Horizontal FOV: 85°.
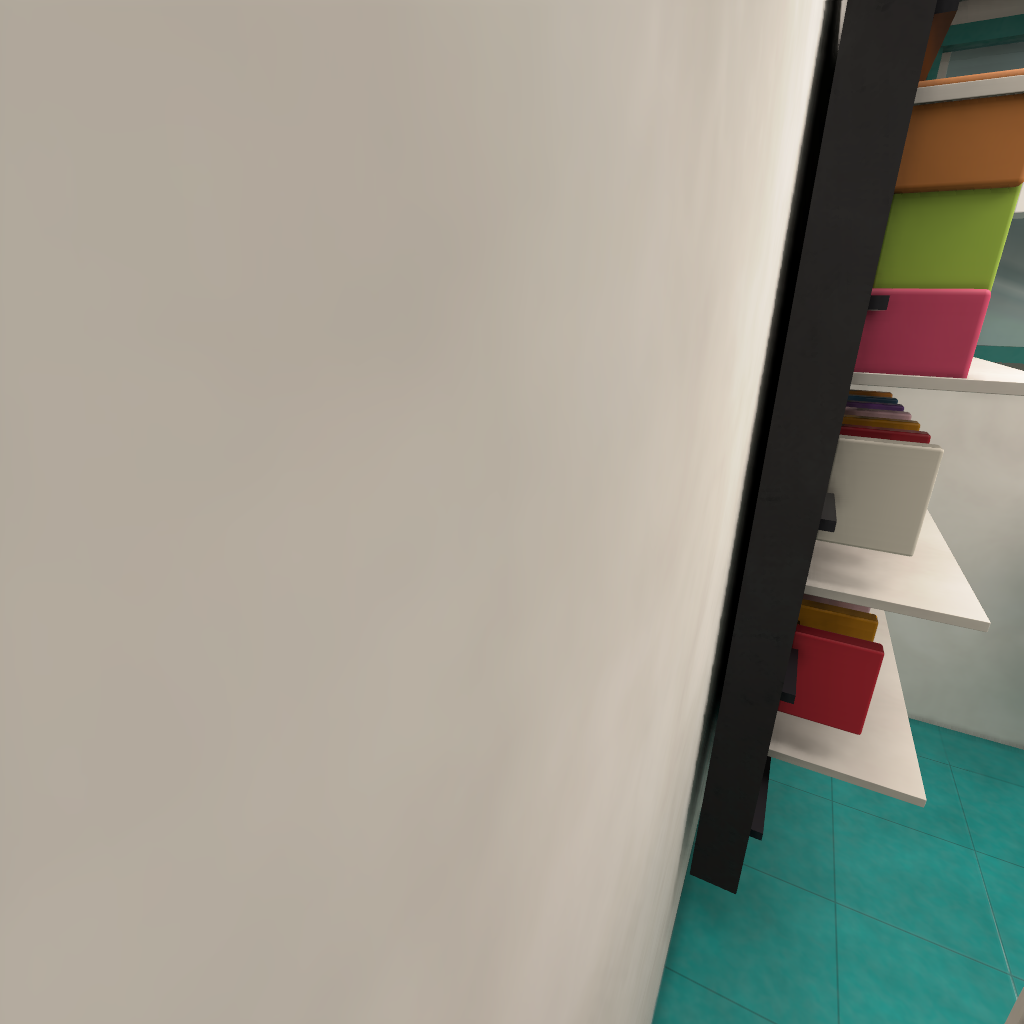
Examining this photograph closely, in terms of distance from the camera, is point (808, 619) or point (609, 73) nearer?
point (609, 73)

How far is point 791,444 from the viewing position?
3.585ft

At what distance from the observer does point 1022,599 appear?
101.10 inches

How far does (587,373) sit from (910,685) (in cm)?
349.9

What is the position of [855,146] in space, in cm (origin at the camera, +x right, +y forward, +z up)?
(56.3, 91.7, 59.9)

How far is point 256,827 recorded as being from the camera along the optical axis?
0.333 ft

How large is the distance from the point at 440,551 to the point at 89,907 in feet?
0.288

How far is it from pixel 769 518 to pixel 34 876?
1.234 meters

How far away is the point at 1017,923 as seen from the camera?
1.959 m

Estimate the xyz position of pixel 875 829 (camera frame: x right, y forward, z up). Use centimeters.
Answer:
(149.7, 230.5, -130.7)

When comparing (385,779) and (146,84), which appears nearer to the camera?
(146,84)

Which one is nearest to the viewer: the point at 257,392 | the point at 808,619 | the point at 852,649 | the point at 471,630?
the point at 257,392

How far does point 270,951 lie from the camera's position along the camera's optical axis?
111 millimetres

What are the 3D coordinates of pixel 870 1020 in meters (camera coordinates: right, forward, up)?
(1.077, 1.681, -1.527)

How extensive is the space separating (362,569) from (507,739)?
11.9 cm

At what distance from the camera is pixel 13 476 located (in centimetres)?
6.1

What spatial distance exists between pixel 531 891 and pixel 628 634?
0.518ft

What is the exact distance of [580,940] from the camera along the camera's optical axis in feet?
1.342

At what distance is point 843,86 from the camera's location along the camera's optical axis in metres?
0.902

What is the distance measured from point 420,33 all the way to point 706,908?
98.66 inches

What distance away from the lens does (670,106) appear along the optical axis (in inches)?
9.79

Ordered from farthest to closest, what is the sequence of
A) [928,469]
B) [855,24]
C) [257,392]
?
[928,469] > [855,24] > [257,392]

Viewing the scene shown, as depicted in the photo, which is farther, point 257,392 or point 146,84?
point 257,392
